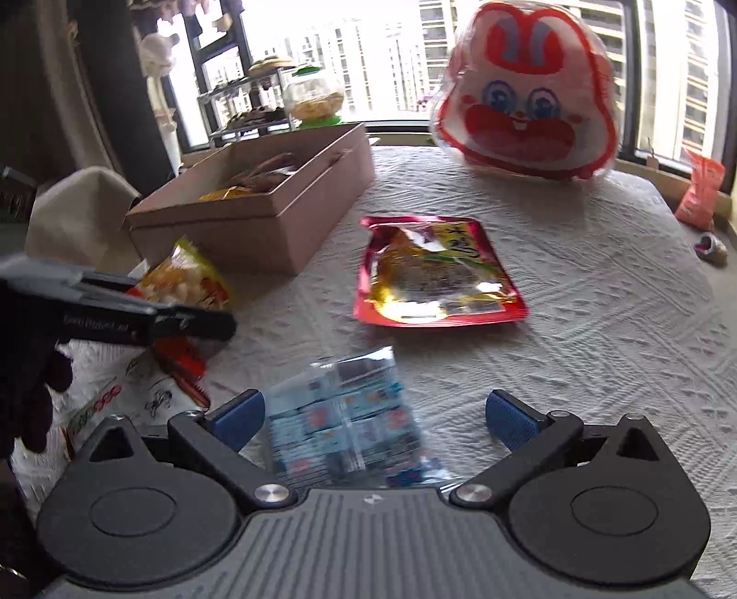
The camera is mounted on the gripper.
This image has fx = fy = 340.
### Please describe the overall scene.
A black gripper with two blue-padded fingers reaches over a table covered with a textured pale cloth, where several shiny packets and an open box are lying. A second dark gripper holds a colourful packet on the left, and a cartoon-faced red and white object stands at the back. Behind the table, large windows look out on tall buildings.

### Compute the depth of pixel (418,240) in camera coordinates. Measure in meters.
0.23

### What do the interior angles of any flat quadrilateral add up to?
360 degrees

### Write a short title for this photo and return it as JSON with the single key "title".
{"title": "Robot Grippers Sorting Packets by the Window"}

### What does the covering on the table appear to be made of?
Textured fabric

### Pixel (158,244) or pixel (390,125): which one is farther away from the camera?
pixel (390,125)

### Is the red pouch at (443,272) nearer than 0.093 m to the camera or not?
no

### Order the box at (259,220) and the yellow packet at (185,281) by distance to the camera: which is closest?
yellow packet

